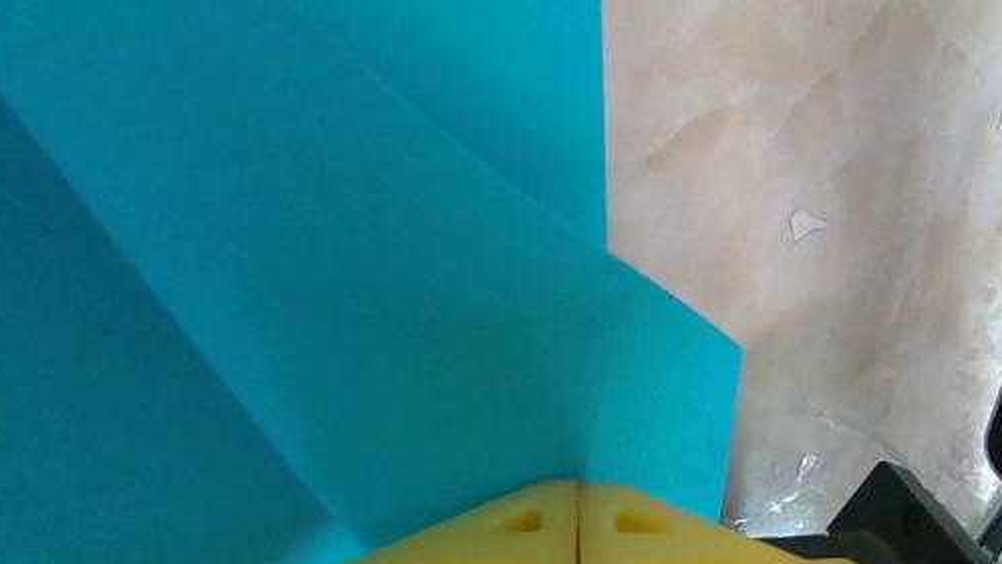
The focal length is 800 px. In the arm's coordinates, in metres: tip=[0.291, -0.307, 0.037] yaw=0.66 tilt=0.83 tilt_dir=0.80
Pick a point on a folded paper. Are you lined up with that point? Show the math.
Folded paper: pixel (347, 248)
Where the gripper would land if lowered vertically: (460, 445)
Error right in the image ≈ -0.018 m
Error up in the image ≈ 0.036 m
Image right, in the arm's axes = (cos(yaw), sin(yaw)) = (cos(0.66), sin(0.66)) = (0.790, 0.613)
Image up, in the arm's axes = (-sin(yaw), cos(yaw)) = (-0.613, 0.790)
Move = error right · image right + error up · image up = -0.018 · (0.790, 0.613) + 0.036 · (-0.613, 0.790) = (-0.036, 0.017) m
Goal = tip + move = (0.291, -0.307) + (-0.036, 0.017) = (0.255, -0.290) m
Length of the move = √((-0.036)² + 0.017²) = 0.040 m
Lined up (within 0.02 m)? 0.040 ≥ 0.02, so no
